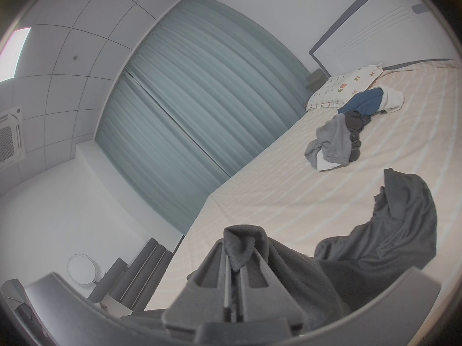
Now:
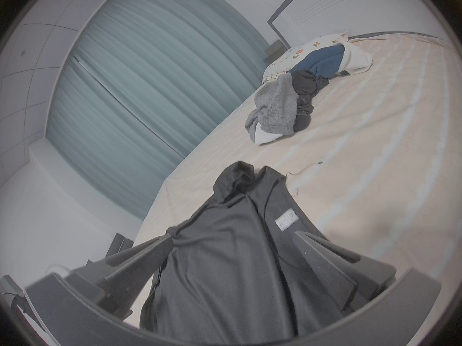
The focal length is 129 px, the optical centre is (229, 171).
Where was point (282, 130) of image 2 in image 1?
[341, 161]
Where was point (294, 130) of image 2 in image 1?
[349, 161]
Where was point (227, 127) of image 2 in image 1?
[278, 151]
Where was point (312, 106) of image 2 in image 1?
[360, 141]
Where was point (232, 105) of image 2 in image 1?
[276, 129]
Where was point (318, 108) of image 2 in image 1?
[365, 144]
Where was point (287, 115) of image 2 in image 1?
[344, 150]
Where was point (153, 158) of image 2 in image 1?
[199, 173]
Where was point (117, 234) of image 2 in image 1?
[152, 239]
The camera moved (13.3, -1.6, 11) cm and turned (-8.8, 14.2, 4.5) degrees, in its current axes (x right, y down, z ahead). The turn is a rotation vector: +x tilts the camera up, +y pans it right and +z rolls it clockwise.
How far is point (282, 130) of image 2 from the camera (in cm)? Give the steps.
Match in image 1: (341, 161)
Lens distortion: too large to triangulate
Estimated depth ≈ 28.0 cm
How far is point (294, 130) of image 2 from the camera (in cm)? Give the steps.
Match in image 1: (349, 161)
Lens distortion: too large to triangulate
Estimated depth ≈ 28.5 cm
